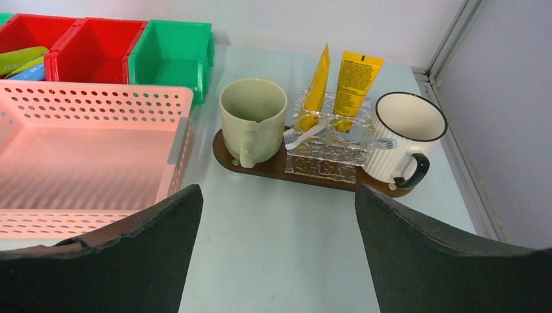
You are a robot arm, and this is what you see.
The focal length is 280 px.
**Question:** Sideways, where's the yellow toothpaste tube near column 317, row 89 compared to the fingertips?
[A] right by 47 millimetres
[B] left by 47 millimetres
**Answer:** A

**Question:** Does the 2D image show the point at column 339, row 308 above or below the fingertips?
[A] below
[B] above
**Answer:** A

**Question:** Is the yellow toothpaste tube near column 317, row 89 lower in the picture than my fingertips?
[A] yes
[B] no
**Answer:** B

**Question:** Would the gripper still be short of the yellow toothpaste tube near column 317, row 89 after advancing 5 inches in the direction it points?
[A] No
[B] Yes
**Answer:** B

